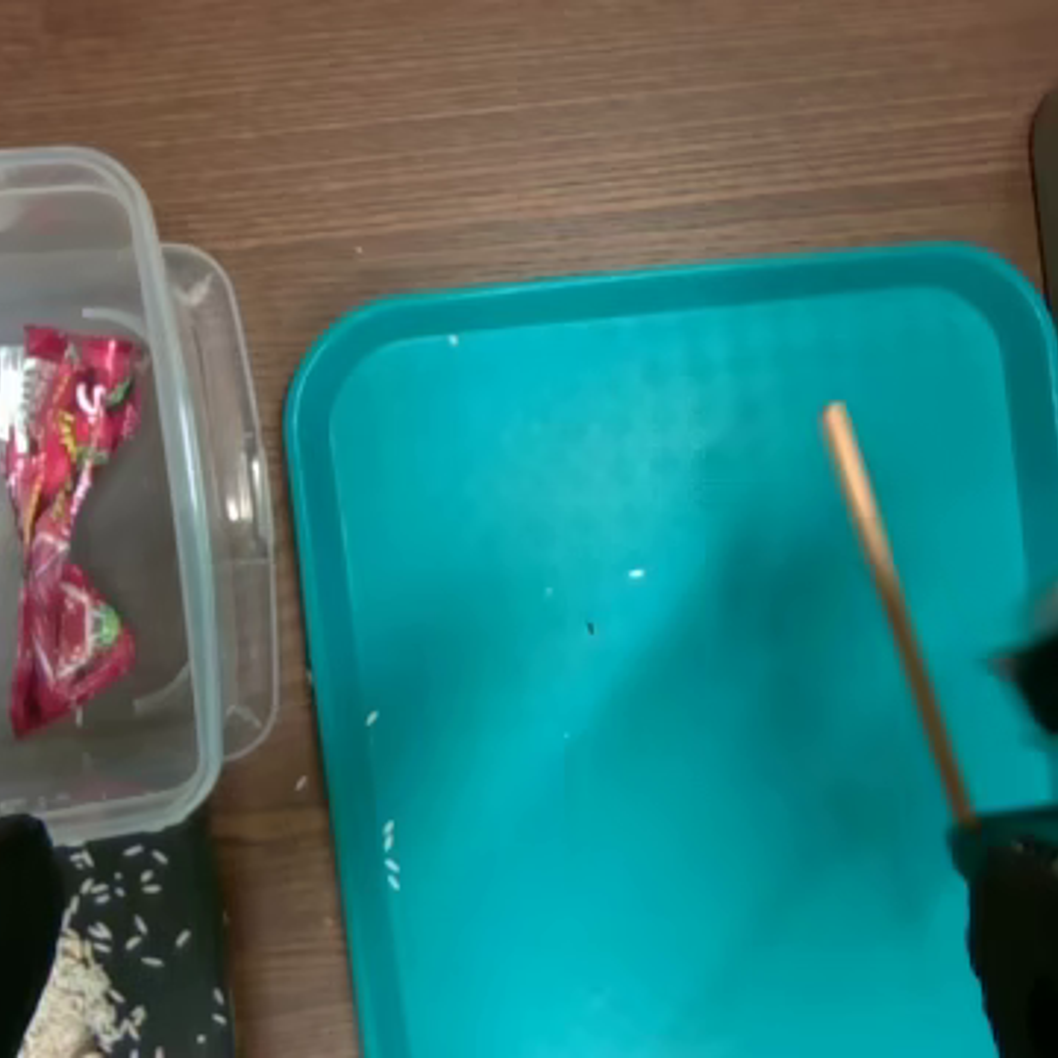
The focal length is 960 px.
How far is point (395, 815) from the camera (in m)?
0.360
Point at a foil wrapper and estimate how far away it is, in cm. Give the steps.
Position in the image: (60, 530)
Endpoints: (65, 716), (73, 337)
Size in the image = √((73 - 65)² + (716 - 337)²) = 379 px
Actual size ≈ 12.8 cm
Distance = focal length × actual size / size in the image = 960 × 12.8 / 379 = 32.4 cm
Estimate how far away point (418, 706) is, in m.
0.361
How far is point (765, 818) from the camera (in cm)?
37.6
